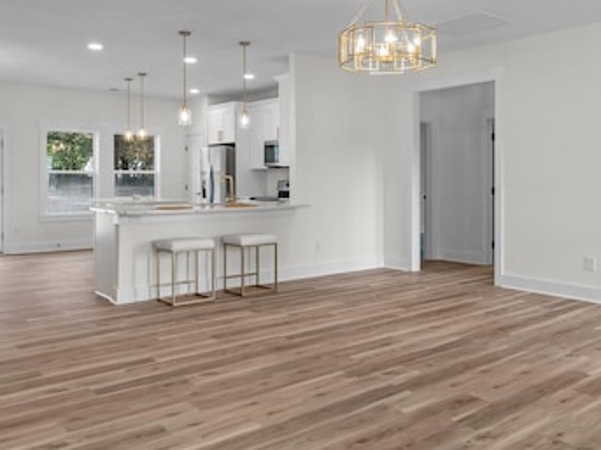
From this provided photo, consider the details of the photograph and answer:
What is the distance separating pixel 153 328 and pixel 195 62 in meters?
4.14

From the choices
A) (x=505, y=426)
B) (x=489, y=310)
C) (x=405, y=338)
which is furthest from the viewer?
(x=489, y=310)

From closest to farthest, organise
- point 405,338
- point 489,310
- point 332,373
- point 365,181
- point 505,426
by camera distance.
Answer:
point 505,426
point 332,373
point 405,338
point 489,310
point 365,181

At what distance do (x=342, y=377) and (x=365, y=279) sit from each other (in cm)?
365

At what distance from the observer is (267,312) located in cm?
561

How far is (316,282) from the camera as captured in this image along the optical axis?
7182 mm

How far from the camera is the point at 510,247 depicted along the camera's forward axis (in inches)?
264

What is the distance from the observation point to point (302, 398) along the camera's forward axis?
11.2 feet

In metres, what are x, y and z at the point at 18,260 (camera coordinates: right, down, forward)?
(-4.27, 0.53, 9.08)

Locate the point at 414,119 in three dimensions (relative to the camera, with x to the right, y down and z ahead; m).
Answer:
(1.49, -1.38, 7.83)

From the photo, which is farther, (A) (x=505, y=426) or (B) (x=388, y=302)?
(B) (x=388, y=302)

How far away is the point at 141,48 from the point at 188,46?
0.58m

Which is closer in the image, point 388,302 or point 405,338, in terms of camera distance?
point 405,338

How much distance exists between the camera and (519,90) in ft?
21.5

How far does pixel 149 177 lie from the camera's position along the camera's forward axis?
1124cm

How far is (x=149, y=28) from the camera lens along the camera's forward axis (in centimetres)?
611

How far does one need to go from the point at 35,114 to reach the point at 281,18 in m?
5.90

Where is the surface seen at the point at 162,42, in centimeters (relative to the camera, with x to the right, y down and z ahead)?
(-156, -206, 673)

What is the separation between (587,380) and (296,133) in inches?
179

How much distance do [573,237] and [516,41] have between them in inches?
87.2

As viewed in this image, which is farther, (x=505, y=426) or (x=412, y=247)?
(x=412, y=247)

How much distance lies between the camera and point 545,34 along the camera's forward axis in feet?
20.5

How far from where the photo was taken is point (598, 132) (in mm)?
5914
